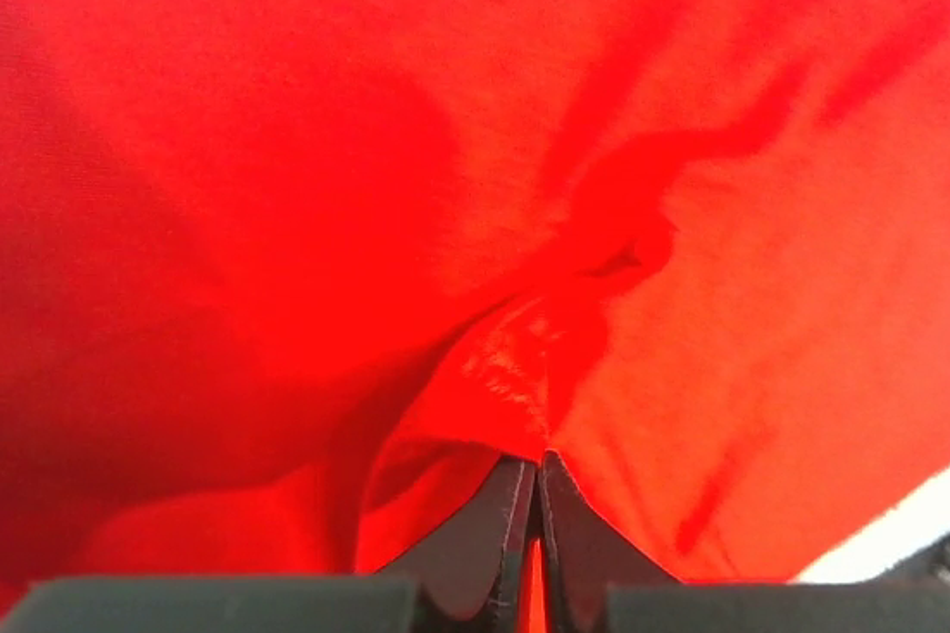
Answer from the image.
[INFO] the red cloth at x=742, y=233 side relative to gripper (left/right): right
